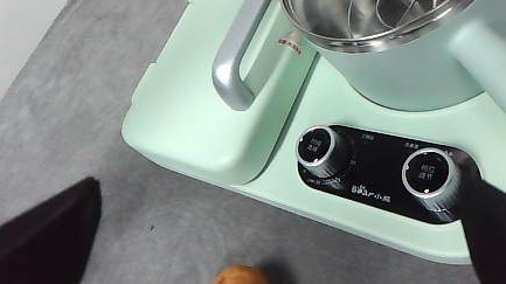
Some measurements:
Query: how far to the steamer seen at (423, 74) from the fingertips
[1] 13 cm
[2] 22 cm
[3] 36 cm
Result: [2] 22 cm
